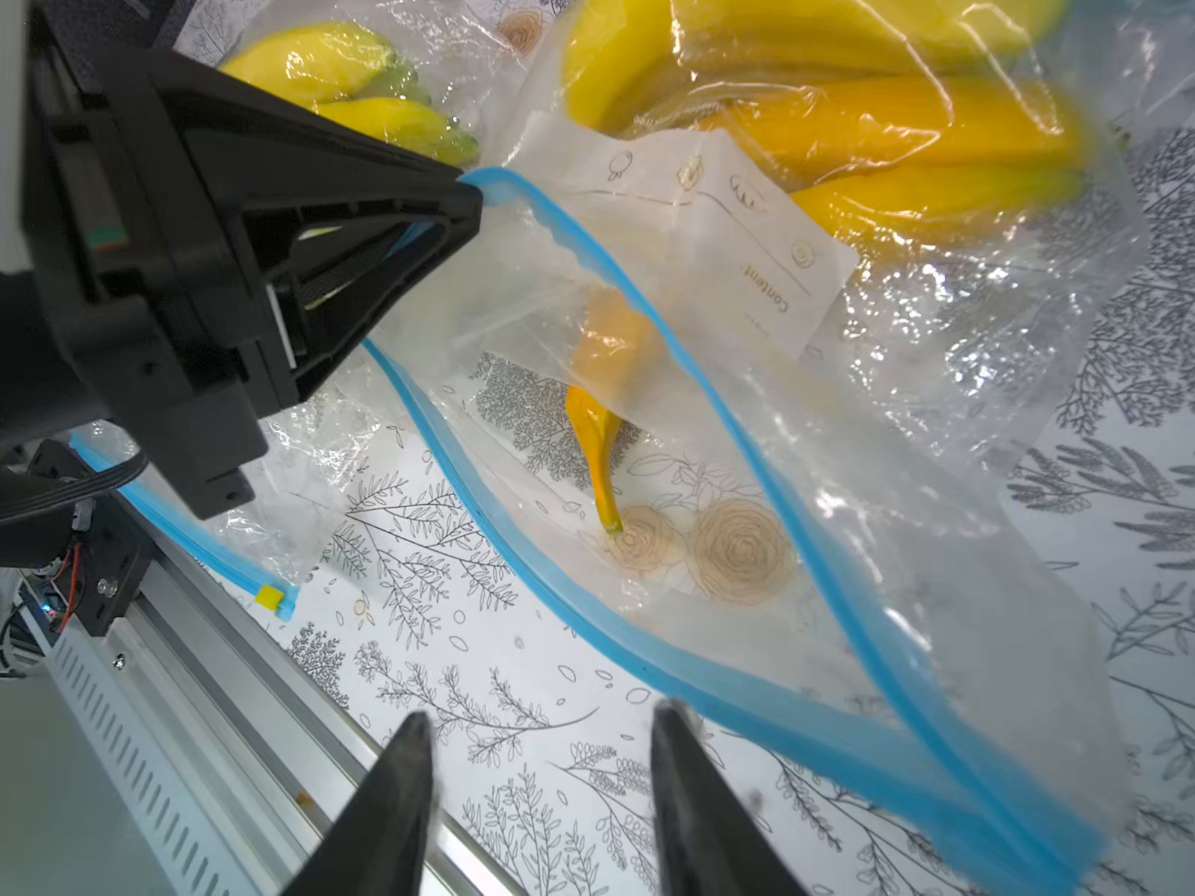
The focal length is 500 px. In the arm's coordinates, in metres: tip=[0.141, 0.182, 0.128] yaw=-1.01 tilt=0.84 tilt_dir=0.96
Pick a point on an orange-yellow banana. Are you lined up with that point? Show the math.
Orange-yellow banana: at (603, 420)
Going straight down, the gripper lands at: (653, 677)
Offset right in the picture: about -0.013 m
Offset up in the picture: about 0.094 m
Picture right, in the arm's axes = (cos(yaw), sin(yaw)) = (cos(-1.01), sin(-1.01)) = (0.532, -0.847)
Picture up, in the arm's axes = (-sin(yaw), cos(yaw)) = (0.847, 0.532)
Move = offset right * picture right + offset up * picture up = -0.013 * (0.532, -0.847) + 0.094 * (0.847, 0.532) = (0.073, 0.061) m
Target = tip + move = (0.141, 0.182) + (0.073, 0.061) = (0.214, 0.243) m
Length of the move = sqrt(0.073^2 + 0.061^2) = 0.095 m
Lined up (within 0.02 m)? 0.095 >= 0.02, so no
